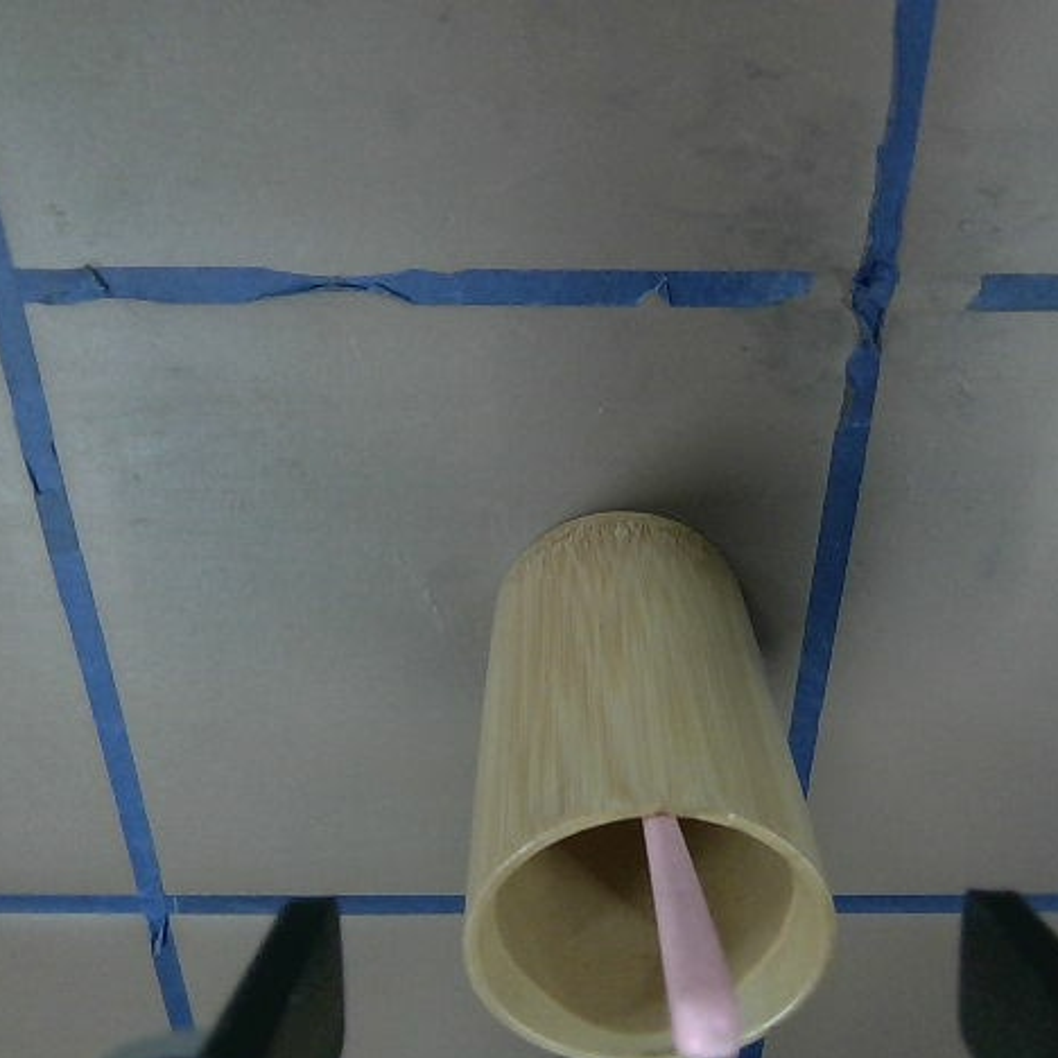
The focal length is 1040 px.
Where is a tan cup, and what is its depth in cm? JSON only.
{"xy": [625, 706], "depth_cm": 23.3}
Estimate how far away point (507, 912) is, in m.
0.24
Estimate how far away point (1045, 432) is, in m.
0.30
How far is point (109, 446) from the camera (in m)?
0.30
